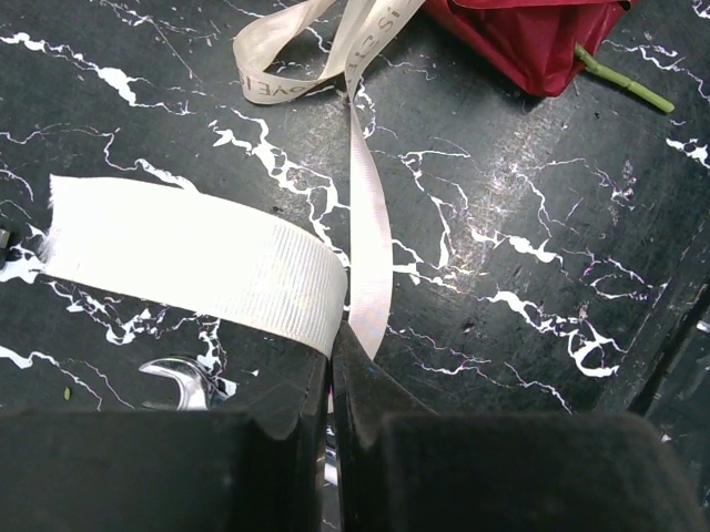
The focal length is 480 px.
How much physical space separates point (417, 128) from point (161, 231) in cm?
21.6

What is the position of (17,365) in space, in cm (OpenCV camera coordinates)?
(-20.6, 6.1, 28.2)

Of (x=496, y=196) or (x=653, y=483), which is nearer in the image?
(x=653, y=483)

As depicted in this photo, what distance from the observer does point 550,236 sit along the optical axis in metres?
0.290

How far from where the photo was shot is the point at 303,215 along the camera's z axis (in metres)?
0.283

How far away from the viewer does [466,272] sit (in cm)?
28.9

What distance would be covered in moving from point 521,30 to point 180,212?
21.7cm

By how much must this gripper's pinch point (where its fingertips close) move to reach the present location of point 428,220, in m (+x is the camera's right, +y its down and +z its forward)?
(0.052, -0.046, 0.137)

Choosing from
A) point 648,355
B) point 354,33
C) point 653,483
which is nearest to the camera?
point 653,483

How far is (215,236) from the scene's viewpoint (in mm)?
98

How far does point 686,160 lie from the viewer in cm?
29.0

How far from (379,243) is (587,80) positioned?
0.154 meters

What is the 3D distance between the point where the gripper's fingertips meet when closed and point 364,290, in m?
0.138

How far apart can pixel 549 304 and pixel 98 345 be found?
27.4cm

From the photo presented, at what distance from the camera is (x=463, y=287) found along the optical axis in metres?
0.289

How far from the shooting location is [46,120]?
0.897 ft

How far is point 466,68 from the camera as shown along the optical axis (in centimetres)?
28.1

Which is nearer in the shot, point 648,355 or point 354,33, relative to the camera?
point 354,33

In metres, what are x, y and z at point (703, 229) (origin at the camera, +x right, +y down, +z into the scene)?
(0.210, -0.022, 0.294)

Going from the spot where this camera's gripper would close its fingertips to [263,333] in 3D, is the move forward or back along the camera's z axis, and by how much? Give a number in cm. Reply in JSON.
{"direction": "forward", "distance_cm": 13.7}

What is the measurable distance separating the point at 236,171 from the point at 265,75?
5.6 centimetres

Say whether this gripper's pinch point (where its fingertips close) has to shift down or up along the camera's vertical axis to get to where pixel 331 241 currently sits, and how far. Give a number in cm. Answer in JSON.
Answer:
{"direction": "up", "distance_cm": 3.4}

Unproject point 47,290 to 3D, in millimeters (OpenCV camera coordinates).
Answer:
(-186, 15, 280)

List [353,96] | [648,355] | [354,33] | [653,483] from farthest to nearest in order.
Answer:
[648,355] → [353,96] → [354,33] → [653,483]

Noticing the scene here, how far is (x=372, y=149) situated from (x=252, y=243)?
0.194m

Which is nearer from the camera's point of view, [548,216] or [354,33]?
[354,33]

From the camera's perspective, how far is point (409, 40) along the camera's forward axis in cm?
27.9
